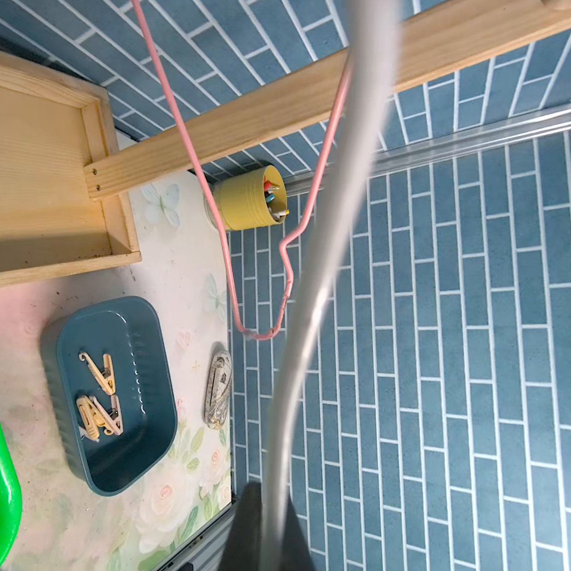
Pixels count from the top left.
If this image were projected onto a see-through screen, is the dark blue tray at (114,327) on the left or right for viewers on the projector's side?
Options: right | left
left
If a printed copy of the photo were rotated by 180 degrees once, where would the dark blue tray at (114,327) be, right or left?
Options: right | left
right
